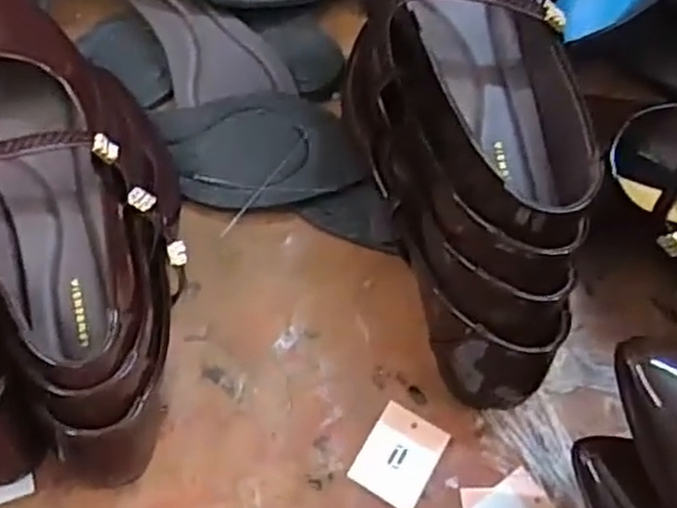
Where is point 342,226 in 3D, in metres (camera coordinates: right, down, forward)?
(0.001, -0.018, 0.481)

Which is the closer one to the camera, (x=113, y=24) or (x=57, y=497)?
(x=57, y=497)

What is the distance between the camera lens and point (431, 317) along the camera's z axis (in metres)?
0.434

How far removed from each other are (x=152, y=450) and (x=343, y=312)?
5.53 inches

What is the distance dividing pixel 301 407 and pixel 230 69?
24.2 centimetres

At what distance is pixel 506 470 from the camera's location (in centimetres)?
42.7

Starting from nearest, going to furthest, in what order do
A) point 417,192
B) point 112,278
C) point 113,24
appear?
point 112,278 → point 417,192 → point 113,24

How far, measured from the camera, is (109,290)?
36.6 centimetres

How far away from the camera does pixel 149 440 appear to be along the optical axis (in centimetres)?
40.3

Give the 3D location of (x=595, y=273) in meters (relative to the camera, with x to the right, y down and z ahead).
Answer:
(0.160, 0.012, 0.481)

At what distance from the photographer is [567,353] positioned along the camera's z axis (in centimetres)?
46.0

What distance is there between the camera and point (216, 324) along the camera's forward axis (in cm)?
45.1

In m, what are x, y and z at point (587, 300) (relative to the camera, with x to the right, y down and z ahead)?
(0.154, 0.029, 0.477)

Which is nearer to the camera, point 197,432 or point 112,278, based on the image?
point 112,278

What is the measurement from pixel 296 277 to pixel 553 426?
17.4 cm

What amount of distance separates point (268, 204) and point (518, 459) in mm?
214

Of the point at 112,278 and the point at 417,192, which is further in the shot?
the point at 417,192

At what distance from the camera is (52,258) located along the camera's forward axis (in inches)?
15.21

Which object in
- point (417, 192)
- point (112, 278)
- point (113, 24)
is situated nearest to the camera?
point (112, 278)

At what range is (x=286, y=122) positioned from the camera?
491 mm

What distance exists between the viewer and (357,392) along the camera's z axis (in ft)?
1.445

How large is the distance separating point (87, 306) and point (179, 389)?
85mm

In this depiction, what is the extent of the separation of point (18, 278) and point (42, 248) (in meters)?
0.020
